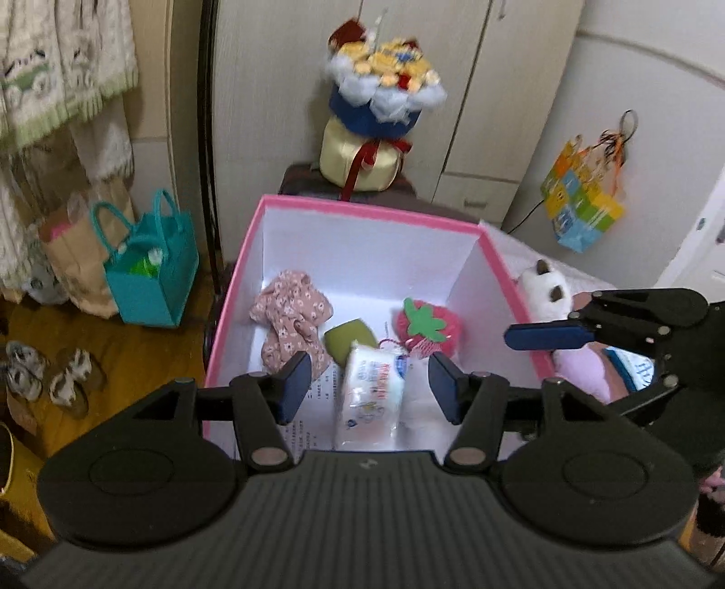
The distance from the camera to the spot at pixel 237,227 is 1.027 m.
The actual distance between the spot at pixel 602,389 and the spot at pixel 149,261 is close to 1.004 m.
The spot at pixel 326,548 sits 0.037 m from the camera.
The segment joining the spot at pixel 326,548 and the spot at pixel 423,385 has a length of 0.205 m.
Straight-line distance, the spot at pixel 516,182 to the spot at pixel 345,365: 1.124 m.
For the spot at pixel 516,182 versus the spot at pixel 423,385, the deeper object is the spot at pixel 516,182.
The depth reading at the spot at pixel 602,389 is 0.302 m.
